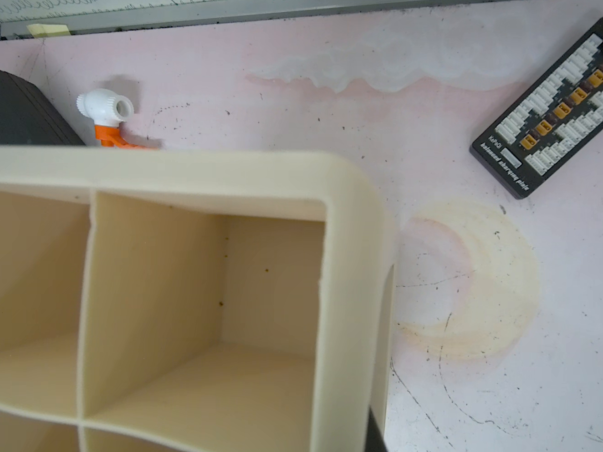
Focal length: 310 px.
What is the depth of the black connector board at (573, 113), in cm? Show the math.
True size ≈ 6.6 cm
Opposite edges: (539, 78), (594, 135)
Size in the image = √((594 − 539)² + (135 − 78)²) = 79 px
Distance = focal length × true size ÷ size in the image = 310 × 6.6 ÷ 79 = 25.9 cm
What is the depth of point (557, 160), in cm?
27.0
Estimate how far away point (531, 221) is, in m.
0.290
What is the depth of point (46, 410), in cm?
9.8
